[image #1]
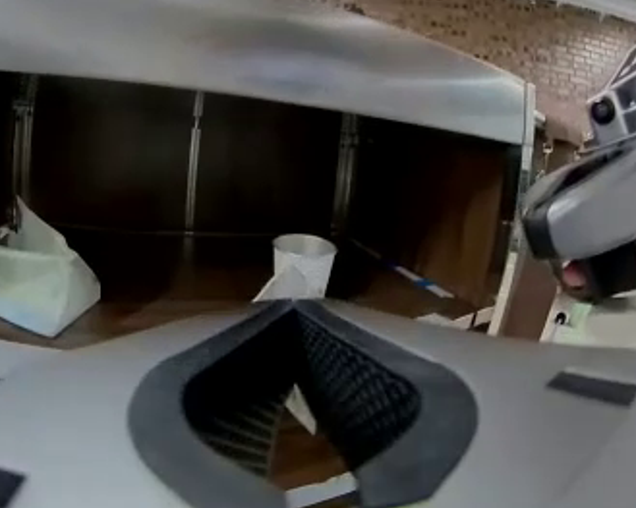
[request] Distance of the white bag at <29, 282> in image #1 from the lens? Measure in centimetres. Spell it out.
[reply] twenty-two centimetres
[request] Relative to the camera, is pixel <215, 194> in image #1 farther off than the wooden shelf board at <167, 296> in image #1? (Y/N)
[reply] Y
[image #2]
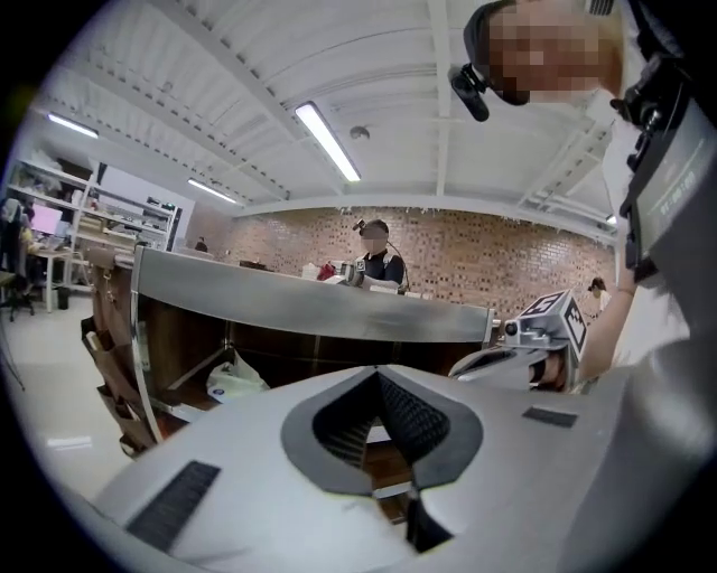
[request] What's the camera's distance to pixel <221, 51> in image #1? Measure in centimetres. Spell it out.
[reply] fourteen centimetres
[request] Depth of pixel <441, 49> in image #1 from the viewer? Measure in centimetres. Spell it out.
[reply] twenty-one centimetres
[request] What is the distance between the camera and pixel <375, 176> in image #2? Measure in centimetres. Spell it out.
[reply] two hundred twenty-six centimetres
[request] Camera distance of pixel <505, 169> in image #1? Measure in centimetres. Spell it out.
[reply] thirty-three centimetres
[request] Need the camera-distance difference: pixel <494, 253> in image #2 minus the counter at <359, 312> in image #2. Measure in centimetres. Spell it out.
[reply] one hundred sixty-two centimetres
